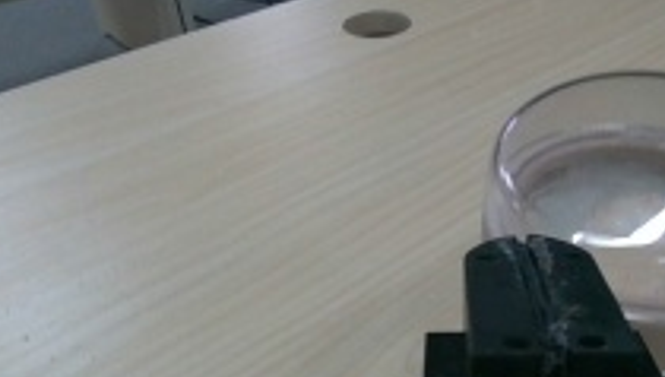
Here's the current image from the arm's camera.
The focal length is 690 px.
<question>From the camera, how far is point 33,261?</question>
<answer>32.7 cm</answer>
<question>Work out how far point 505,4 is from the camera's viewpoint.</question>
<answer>52.3 cm</answer>
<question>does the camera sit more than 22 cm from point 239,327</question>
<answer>Yes</answer>
